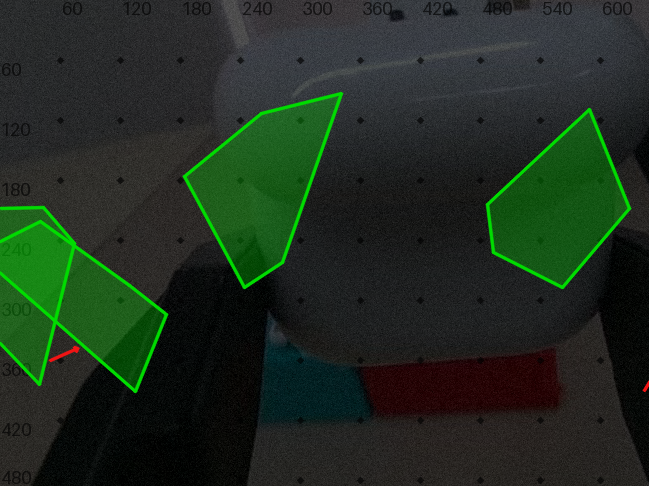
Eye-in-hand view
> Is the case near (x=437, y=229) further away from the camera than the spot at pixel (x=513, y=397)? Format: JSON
{"result": false}
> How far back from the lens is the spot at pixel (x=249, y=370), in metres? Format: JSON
{"result_m": 0.086}
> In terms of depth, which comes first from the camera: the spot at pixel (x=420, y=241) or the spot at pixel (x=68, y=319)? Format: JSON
{"result": "spot at pixel (x=420, y=241)"}
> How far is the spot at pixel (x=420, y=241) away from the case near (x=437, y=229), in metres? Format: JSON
{"result_m": 0.003}
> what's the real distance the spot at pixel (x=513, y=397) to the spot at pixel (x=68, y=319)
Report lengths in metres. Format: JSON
{"result_m": 0.293}
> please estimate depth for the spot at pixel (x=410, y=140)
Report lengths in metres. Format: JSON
{"result_m": 0.071}
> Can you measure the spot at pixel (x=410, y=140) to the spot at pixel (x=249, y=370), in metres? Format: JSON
{"result_m": 0.037}
